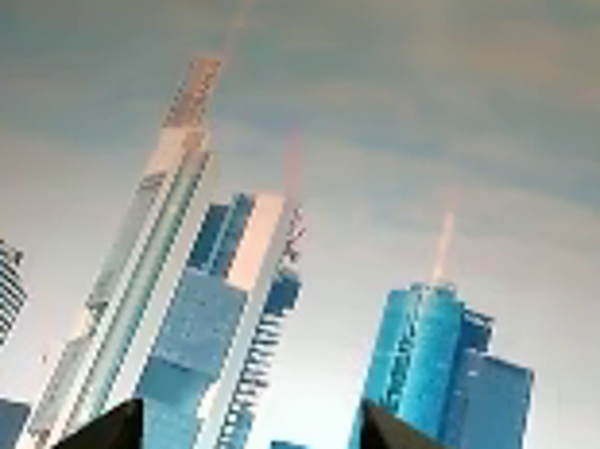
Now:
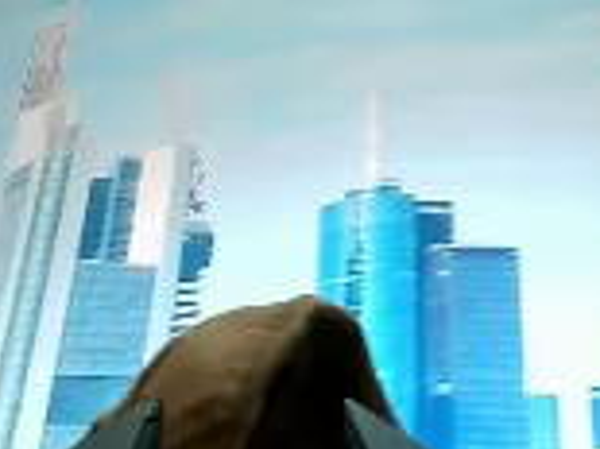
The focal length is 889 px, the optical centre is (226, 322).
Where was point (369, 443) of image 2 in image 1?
on the gripper
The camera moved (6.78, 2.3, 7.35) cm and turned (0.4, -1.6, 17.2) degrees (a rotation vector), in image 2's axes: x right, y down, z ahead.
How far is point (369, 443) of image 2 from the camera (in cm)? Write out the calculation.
Match in image 1: it moves with the camera, so can't triangulate
Estimated depth ≈ 14.2 cm
